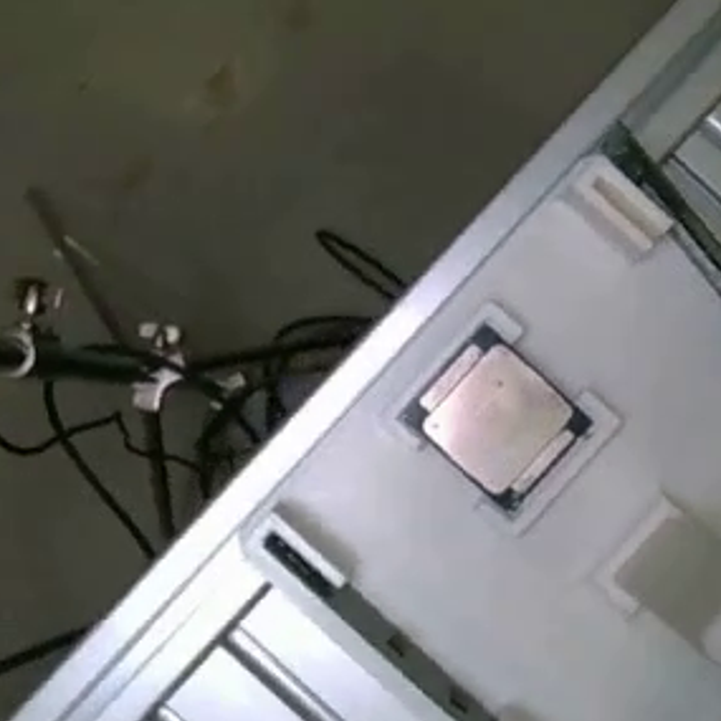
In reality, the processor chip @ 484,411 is 51 mm wide.
